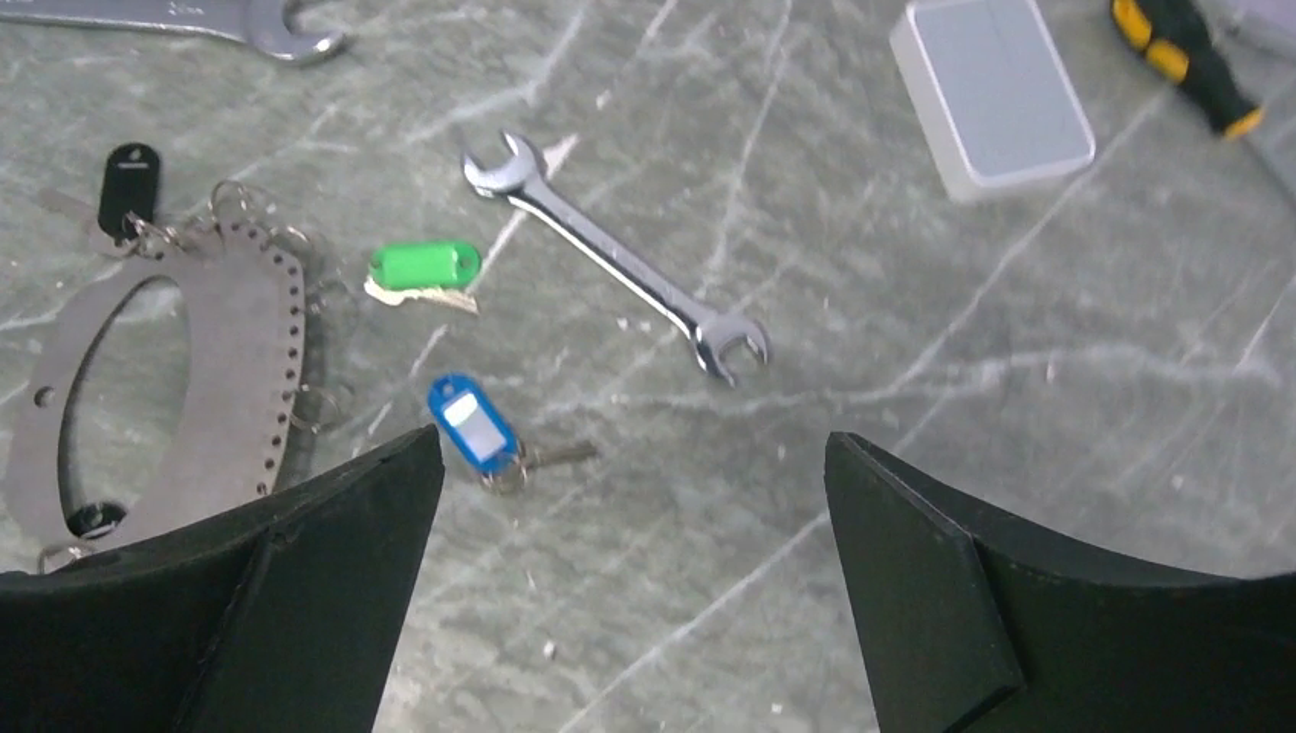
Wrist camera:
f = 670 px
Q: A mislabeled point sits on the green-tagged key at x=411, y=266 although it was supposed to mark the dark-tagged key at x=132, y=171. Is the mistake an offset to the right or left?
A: right
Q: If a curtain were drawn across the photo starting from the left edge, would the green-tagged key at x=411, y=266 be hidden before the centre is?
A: yes
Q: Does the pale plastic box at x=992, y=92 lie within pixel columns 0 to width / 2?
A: no
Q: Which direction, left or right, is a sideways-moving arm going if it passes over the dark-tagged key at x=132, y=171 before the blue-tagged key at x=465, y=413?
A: right
